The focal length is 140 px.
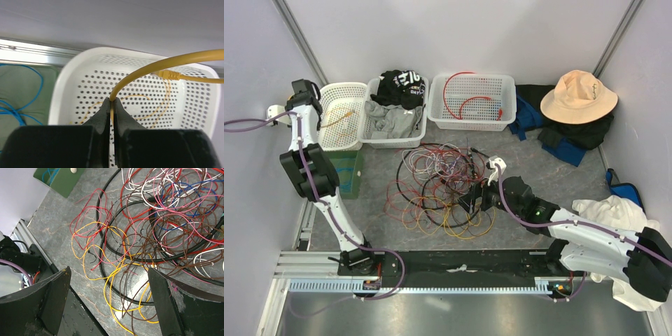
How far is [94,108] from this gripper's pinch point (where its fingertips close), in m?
0.15

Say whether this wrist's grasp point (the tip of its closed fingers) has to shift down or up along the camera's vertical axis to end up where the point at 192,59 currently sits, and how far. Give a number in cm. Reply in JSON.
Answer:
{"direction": "up", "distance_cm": 3.3}

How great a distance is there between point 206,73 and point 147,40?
0.17 meters

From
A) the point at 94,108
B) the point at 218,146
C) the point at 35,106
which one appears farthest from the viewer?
the point at 218,146

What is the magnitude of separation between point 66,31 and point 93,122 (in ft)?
0.50

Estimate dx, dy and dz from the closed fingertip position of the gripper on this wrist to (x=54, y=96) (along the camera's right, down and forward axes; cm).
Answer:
(-7.3, -0.4, 2.5)

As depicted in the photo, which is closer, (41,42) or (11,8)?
(11,8)

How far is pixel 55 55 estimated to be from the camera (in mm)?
234

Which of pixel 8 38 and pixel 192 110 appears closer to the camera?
pixel 8 38

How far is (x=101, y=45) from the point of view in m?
0.21

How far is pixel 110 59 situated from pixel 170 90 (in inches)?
8.23

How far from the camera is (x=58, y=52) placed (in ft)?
0.76

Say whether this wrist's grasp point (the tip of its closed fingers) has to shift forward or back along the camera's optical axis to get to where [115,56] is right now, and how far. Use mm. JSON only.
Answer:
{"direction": "forward", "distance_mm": 60}

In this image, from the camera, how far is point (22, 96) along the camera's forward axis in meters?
0.23

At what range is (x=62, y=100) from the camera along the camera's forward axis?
18.4 centimetres

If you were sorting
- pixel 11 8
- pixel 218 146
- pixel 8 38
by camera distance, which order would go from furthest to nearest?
pixel 218 146 > pixel 8 38 > pixel 11 8

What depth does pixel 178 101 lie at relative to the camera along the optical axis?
37.7 centimetres

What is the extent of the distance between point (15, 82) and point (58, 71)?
0.07 m

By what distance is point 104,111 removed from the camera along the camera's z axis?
103 mm

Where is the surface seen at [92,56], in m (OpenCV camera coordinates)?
(-0.028, -0.038, 0.185)

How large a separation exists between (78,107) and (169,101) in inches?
9.19

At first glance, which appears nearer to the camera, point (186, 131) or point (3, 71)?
point (186, 131)

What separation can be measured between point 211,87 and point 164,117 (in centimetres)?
13.3

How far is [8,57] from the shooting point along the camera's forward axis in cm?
21.2

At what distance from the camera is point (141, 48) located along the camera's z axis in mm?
219

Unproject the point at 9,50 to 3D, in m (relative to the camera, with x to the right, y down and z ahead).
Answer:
(-0.163, -0.054, 0.210)

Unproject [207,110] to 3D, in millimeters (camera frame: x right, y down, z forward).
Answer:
(228, 63, 330)
